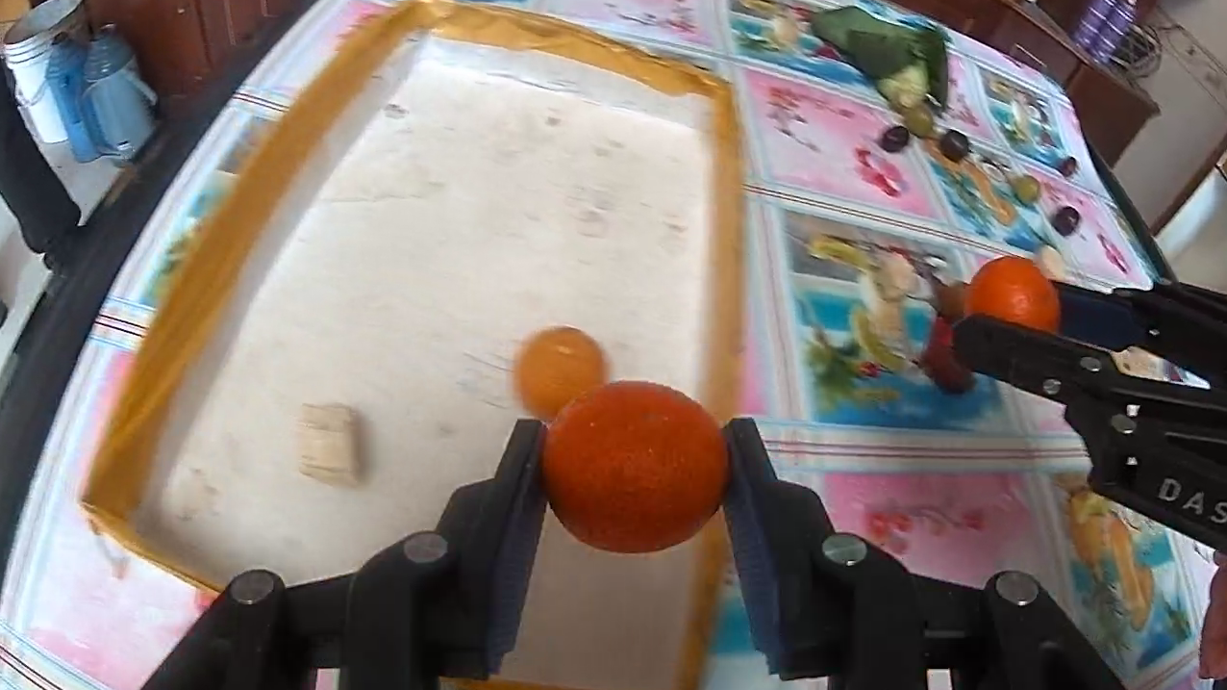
Input: If this image were projected onto a thin screen and watched from in front of the screen, would the deep-orange tangerine at [635, 465] appear to the left or right of the small tan block at [330, 439]?
[A] left [B] right
Output: [B]
Input: If a flash went off at the camera, which object would its light reach first, the deep-orange tangerine at [635, 465] or the small tan block at [330, 439]?
[A] the deep-orange tangerine [B] the small tan block
Output: [A]
Input: For someone opposite the camera, to bring the small tan block at [330, 439] closer to the paler orange fruit at [560, 366], should I say move it to your right or left?
[A] right [B] left
Output: [B]
Input: Does `assert z(the paler orange fruit at [560, 366]) <= z(the deep-orange tangerine at [635, 465])` pass, with z the distance along the camera's optical axis?
[A] no [B] yes
Output: [A]
